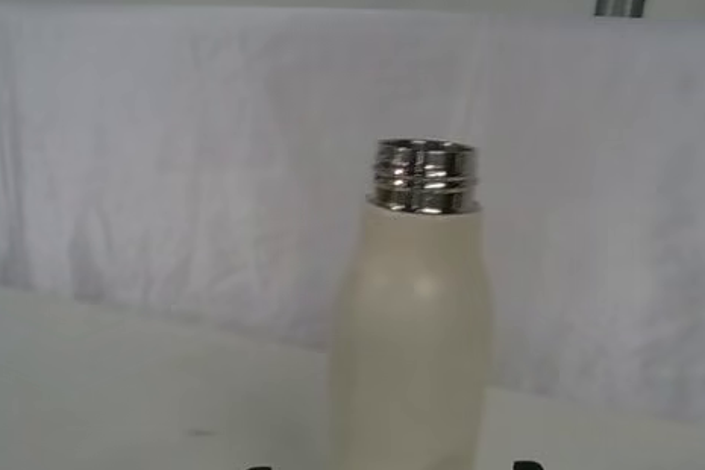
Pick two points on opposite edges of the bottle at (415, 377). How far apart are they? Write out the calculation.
Real size ≈ 6.4 cm
Opposite edges: (329, 372), (486, 382)
Size in pixels = sqrt((486 - 329)^2 + (382 - 372)^2) = 157 px
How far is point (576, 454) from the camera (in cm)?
44.0
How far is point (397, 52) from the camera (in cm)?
52.3
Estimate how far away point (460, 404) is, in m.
0.23
